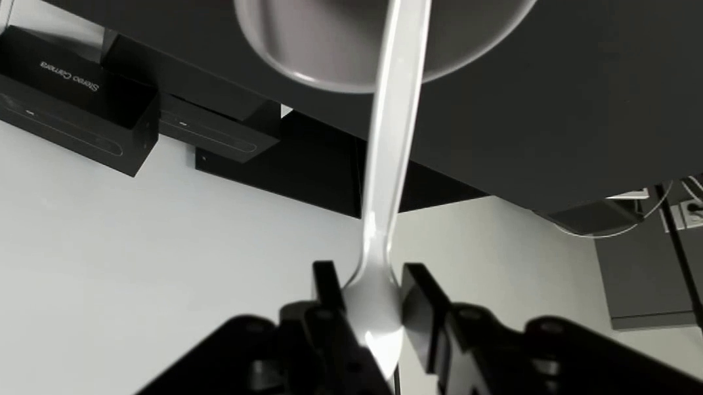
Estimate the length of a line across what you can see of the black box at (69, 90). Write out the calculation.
Physical size: about 11.9 cm
Opposite edges: (48, 139), (84, 59)
Apparent size = sqrt((84 - 48)^2 + (139 - 59)^2) = 88 px
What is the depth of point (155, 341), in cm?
74.8
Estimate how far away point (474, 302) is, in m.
1.406
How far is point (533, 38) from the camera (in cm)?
33.9
